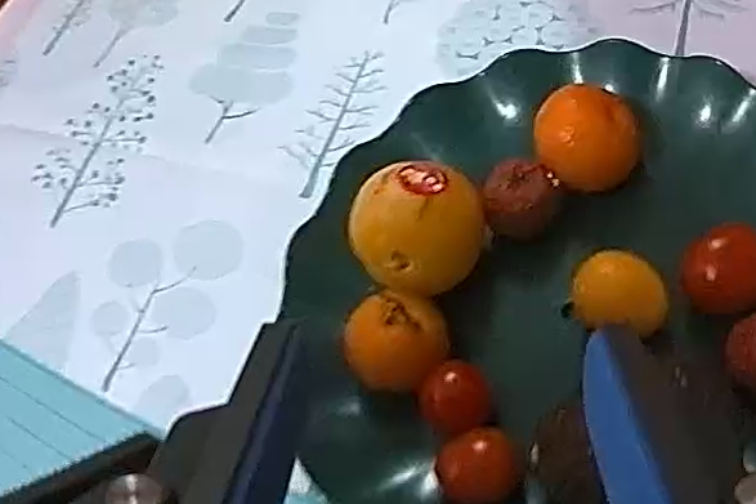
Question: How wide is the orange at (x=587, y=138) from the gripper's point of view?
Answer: Close to 0.043 m.

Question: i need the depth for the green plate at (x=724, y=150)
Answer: Depth: 0.321 m.

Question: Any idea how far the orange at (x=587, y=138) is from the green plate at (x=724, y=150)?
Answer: Just about 0.063 m.

